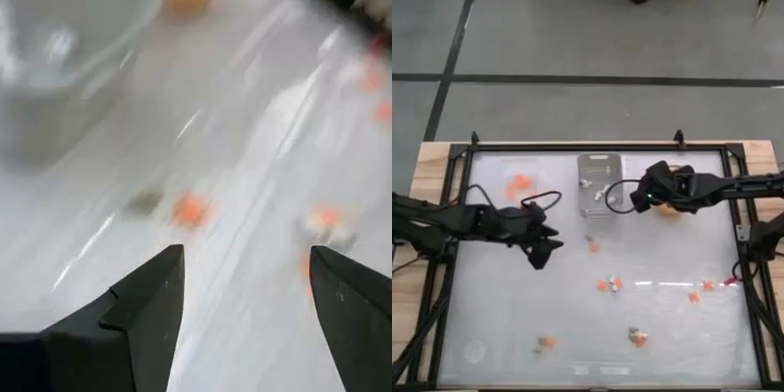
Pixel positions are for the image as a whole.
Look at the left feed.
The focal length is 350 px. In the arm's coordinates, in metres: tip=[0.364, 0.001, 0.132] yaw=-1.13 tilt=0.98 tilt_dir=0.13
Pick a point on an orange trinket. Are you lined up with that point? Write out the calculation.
Orange trinket: pixel (189, 209)
Spot straight below the gripper: (142, 339)
Offset right in the picture ≈ 0.025 m
Offset up in the picture ≈ 0.095 m
Picture right, in the arm's axes = (cos(yaw), sin(yaw)) = (cos(-1.13), sin(-1.13)) = (0.427, -0.904)
Picture up, in the arm's axes = (-sin(yaw), cos(yaw)) = (0.904, 0.427)
Move = offset right × picture right + offset up × picture up = 0.025 × (0.427, -0.904) + 0.095 × (0.904, 0.427) = (0.097, 0.018) m
Goal = tip + move = (0.364, 0.001) + (0.097, 0.018) = (0.461, 0.019) m
Distance to move = √(0.097² + 0.018²) = 0.099 m
Lined up (within 0.02 m)? 0.099 ≥ 0.02, so no
